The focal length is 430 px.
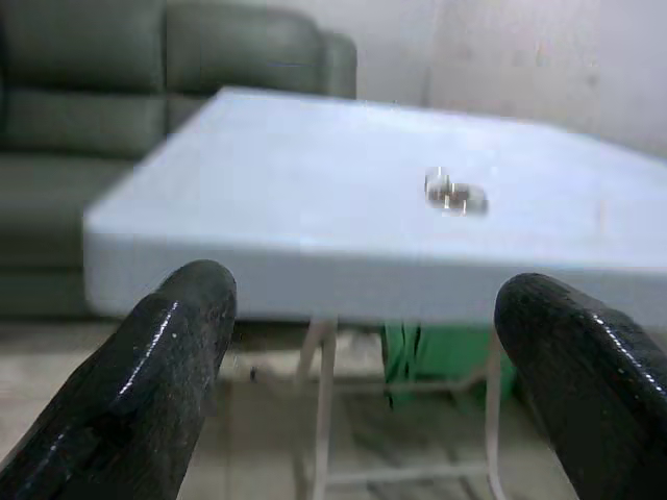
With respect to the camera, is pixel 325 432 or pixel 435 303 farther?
pixel 325 432

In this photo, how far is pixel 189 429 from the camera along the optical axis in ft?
0.245

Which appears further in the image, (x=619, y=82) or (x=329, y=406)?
(x=619, y=82)

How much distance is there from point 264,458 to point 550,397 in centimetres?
96.4

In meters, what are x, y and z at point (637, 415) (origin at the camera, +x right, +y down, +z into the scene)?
(0.043, 0.023, 0.060)

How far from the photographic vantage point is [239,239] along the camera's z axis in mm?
233

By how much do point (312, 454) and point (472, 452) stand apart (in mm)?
382

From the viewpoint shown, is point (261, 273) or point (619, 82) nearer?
point (261, 273)

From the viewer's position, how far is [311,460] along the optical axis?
3.050 feet

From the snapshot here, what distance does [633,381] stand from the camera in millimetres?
62

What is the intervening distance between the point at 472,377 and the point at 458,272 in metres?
0.785

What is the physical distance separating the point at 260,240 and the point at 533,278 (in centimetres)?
16.4

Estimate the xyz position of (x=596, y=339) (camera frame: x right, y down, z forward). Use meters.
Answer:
(0.043, 0.014, 0.069)

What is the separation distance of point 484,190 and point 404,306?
19.5 centimetres

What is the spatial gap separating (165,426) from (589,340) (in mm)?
70

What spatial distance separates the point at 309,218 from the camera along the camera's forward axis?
0.906ft

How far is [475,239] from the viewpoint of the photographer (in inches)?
11.04

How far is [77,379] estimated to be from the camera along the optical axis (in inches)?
2.33

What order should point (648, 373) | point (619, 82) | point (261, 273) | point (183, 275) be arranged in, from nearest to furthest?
point (648, 373)
point (183, 275)
point (261, 273)
point (619, 82)

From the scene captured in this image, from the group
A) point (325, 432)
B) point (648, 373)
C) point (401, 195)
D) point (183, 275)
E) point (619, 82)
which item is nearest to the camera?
point (648, 373)

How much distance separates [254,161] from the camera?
39.2 cm

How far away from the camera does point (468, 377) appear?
99.0 centimetres

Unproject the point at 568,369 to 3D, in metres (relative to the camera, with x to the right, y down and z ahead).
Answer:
(0.041, 0.021, 0.074)
